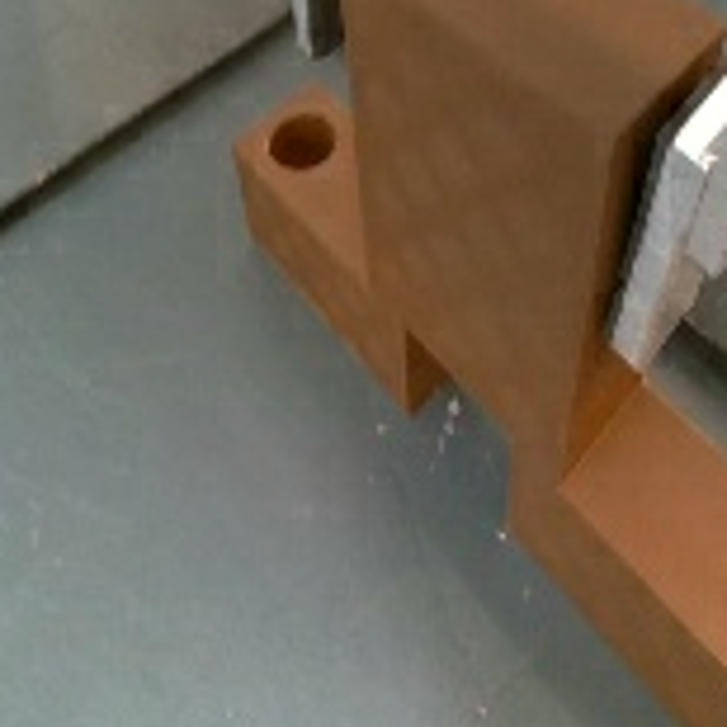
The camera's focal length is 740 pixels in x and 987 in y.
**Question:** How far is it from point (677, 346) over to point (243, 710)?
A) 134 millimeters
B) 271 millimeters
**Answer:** A)

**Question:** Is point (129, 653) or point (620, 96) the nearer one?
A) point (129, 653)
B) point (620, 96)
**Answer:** B)

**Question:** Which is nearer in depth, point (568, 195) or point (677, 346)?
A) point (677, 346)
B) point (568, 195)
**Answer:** B)

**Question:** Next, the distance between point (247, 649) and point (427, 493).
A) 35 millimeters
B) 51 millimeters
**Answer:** B)

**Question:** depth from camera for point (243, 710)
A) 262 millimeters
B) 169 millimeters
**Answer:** B)

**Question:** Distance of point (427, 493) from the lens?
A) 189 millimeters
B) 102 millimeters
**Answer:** A)

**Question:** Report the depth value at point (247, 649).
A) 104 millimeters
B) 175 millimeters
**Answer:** B)

